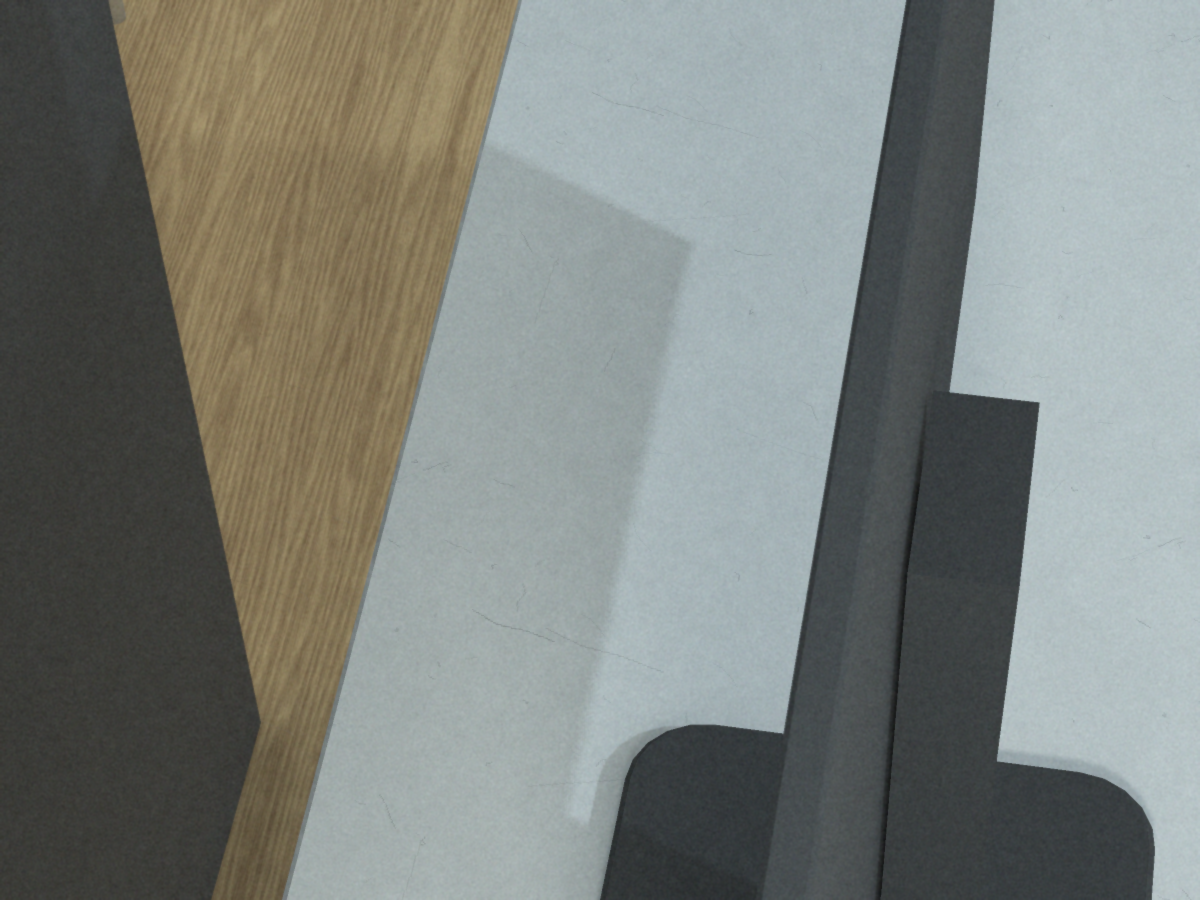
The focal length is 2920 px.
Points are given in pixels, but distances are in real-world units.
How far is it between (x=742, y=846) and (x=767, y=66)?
373 millimetres

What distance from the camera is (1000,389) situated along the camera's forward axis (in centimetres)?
105.7

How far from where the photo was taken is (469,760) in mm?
961

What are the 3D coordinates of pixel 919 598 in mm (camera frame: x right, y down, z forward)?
(72, 34, 659)

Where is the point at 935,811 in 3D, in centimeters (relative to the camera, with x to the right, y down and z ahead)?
(8.3, 9.0, 72.4)

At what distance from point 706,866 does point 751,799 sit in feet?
0.095

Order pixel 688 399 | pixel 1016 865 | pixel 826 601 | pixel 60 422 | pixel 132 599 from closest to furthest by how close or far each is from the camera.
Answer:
1. pixel 826 601
2. pixel 1016 865
3. pixel 688 399
4. pixel 60 422
5. pixel 132 599

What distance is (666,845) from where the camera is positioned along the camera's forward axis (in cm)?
92.6

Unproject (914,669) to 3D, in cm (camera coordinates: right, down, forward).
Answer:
(7.3, 5.1, 68.1)

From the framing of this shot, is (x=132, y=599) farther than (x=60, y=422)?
Yes

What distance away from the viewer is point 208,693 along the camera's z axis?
1693 millimetres

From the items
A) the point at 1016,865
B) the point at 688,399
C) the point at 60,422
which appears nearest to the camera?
the point at 1016,865

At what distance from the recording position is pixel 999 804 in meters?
0.931

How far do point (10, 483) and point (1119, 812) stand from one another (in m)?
0.578

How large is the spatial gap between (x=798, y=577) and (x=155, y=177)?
123.3 cm

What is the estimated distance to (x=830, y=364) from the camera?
1.067m

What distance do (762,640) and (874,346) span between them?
1.670 ft

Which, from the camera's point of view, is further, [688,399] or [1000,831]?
[688,399]

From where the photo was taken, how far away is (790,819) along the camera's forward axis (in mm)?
427

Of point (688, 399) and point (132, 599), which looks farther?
point (132, 599)

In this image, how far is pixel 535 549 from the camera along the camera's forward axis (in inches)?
40.01

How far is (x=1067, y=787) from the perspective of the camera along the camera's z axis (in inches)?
36.80
